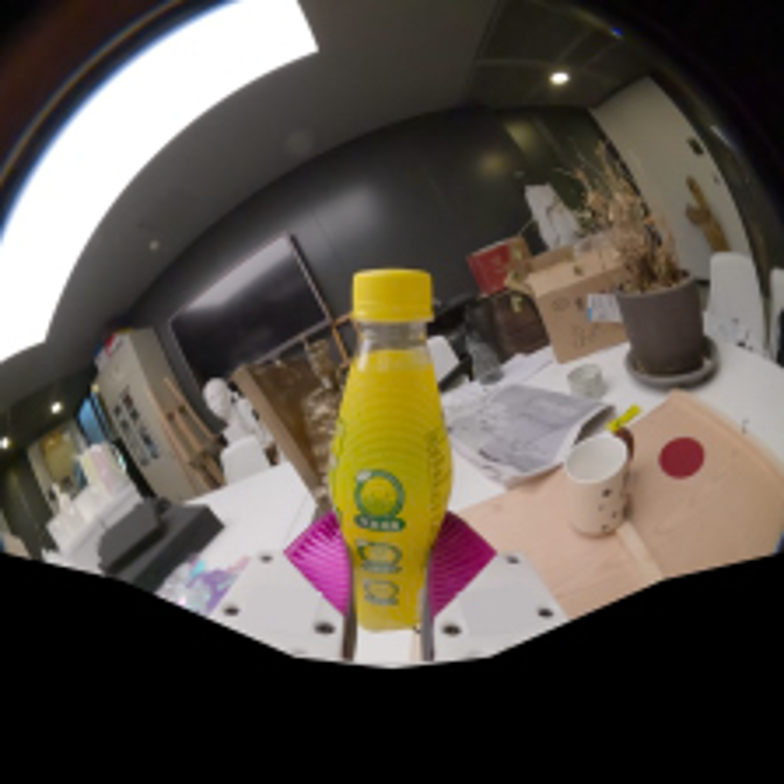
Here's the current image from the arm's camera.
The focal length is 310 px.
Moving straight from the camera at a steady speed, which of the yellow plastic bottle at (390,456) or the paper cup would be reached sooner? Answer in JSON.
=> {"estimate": "the yellow plastic bottle"}
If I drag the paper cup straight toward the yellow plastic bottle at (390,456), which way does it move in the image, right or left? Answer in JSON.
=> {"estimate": "left"}
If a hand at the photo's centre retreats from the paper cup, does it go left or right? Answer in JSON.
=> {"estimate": "left"}
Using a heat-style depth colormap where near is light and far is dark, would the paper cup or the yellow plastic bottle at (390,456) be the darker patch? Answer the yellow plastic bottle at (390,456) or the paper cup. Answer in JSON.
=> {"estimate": "the paper cup"}
